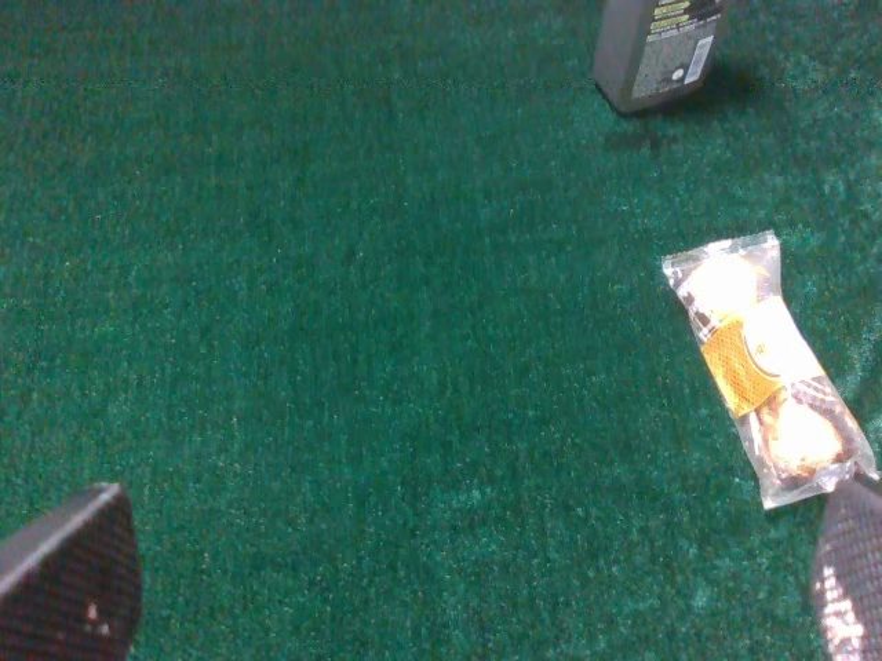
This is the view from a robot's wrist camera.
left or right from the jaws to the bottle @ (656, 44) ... Right.
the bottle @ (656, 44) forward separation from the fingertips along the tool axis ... 0.403 metres.
